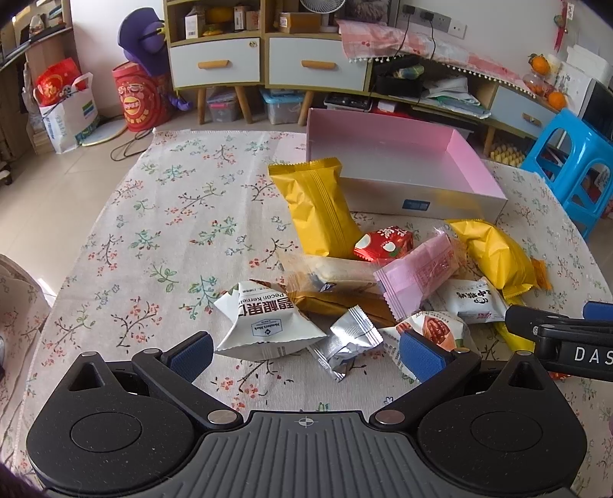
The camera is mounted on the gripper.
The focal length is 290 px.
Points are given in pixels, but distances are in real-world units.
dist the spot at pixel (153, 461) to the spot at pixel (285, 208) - 11.6 inches
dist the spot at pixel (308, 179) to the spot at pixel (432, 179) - 8.8 inches
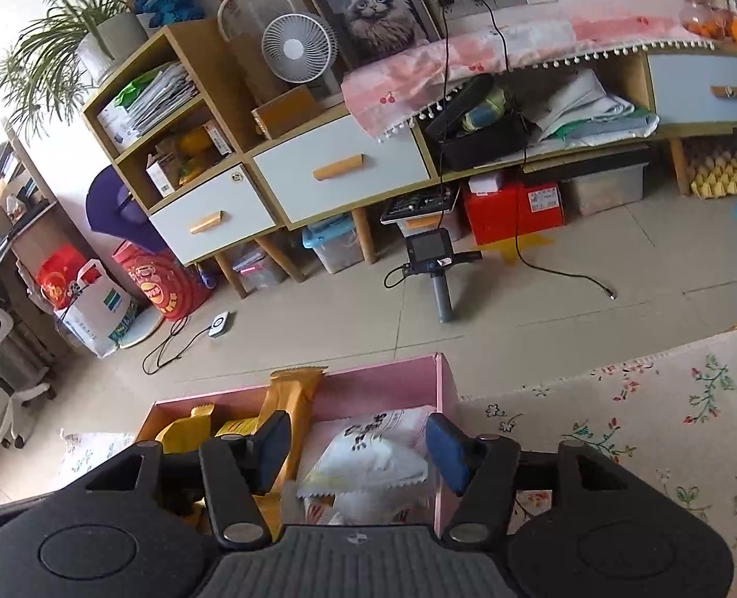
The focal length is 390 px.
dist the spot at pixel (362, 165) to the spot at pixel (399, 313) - 13.2 inches
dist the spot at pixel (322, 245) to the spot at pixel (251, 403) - 31.3 inches
